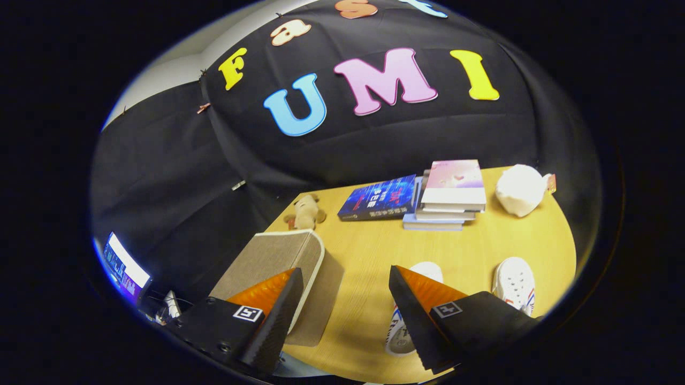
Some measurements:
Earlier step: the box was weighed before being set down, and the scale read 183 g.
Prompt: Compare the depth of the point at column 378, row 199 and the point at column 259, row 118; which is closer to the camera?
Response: The point at column 378, row 199.

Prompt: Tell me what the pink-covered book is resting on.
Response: The pink-covered book is resting on top of a stack of other books on the table.

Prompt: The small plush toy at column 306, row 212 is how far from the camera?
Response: 68cm.

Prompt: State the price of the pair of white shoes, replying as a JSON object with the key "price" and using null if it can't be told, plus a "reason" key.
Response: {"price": null, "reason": "The photo does not show what the shoes cost."}

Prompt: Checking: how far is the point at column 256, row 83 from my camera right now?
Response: 67cm.

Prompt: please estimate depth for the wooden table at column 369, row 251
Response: 46cm.

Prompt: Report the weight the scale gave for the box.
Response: The scale read 183 g for the box.

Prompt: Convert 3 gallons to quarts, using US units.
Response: 12 quarts

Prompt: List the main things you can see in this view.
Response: In view are a yellowish wooden table, several books, a pair of white shoes, a grey-brown box, a small tan plush toy, a round white object, colourful letters on a black curtain, a lit screen and two black and orange gripper fingers.

